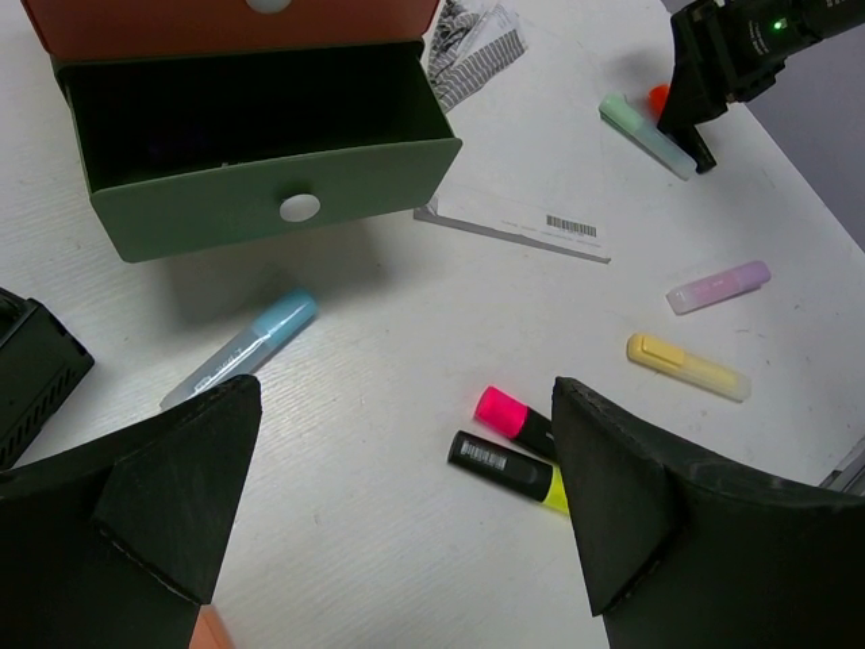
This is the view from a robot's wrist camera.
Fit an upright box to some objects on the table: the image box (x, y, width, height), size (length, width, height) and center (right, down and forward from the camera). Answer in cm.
- yellow highlighter: [627, 334, 124, 69]; [11.9, 2.2, 1.6]; [21.8, 3.9, 45.3] cm

